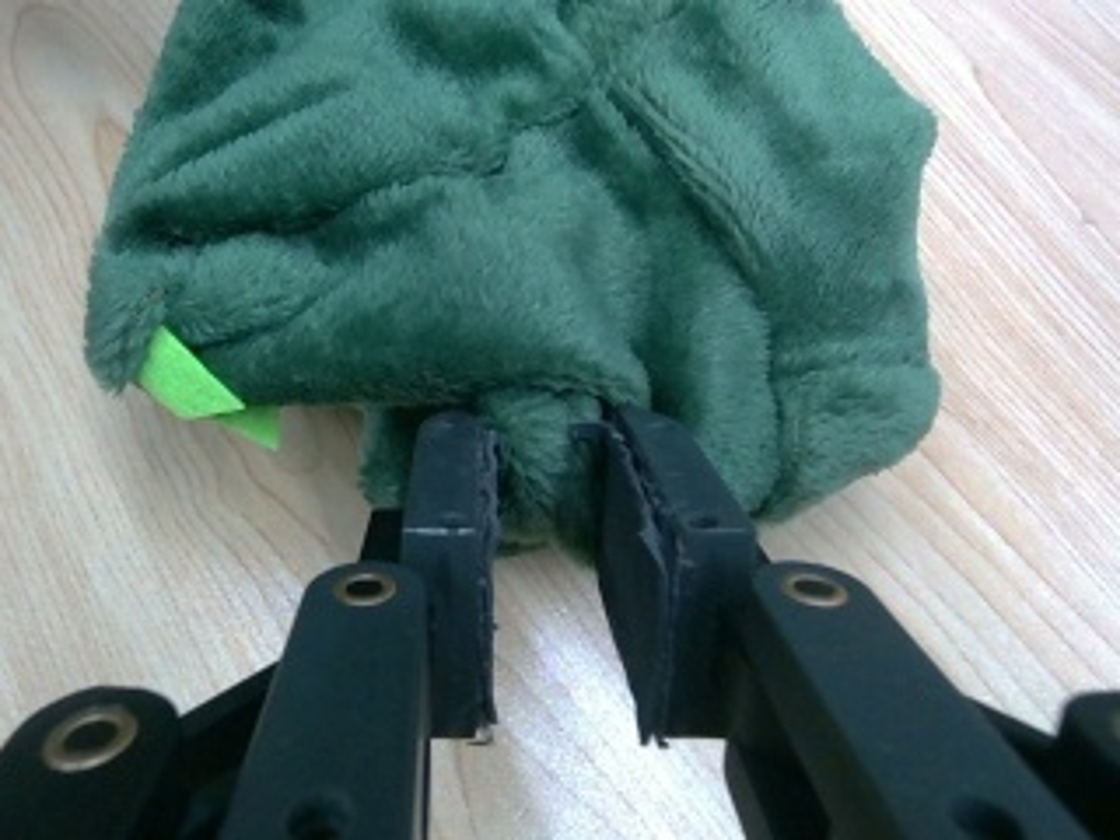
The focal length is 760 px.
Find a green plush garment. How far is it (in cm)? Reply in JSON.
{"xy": [523, 211], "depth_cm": 9.5}
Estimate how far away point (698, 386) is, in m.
0.10
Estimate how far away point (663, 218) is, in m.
0.11
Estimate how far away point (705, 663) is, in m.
0.07
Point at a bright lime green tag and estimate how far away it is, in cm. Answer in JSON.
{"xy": [176, 379], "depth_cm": 9.3}
